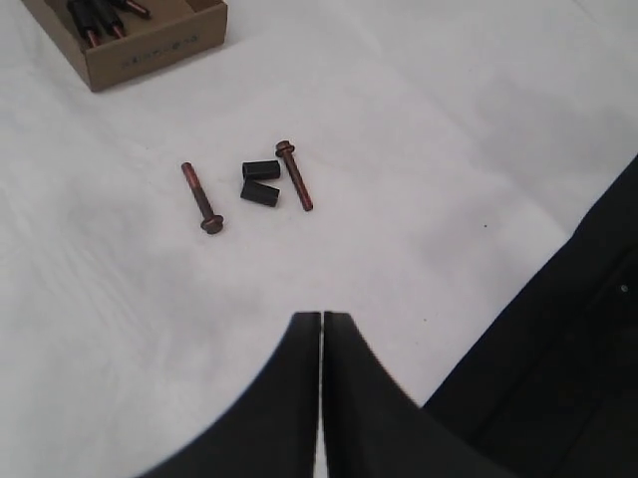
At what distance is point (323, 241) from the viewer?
0.458 metres

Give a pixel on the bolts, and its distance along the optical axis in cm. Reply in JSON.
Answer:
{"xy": [200, 197], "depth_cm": 43.6}

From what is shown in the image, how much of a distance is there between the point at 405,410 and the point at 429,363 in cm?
37.9

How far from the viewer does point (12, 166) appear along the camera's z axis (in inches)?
16.30

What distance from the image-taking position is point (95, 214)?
0.415 m

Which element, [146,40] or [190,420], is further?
[146,40]

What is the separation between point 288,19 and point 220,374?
15.74 inches

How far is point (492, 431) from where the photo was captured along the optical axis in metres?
0.418

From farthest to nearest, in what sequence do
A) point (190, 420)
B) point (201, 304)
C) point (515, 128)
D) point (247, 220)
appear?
point (515, 128) → point (247, 220) → point (201, 304) → point (190, 420)

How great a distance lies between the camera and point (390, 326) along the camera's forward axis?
1.438 feet

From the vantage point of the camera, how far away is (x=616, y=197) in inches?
22.94

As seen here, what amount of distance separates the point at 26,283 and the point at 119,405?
0.118m

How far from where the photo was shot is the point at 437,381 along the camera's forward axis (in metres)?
0.427

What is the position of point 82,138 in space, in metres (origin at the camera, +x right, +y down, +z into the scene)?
(-0.211, -0.070, 0.441)

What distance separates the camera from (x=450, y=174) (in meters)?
0.533

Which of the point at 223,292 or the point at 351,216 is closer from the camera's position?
the point at 223,292

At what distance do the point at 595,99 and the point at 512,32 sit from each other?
0.140 metres

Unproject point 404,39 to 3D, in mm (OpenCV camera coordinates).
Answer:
(104, -219, 608)
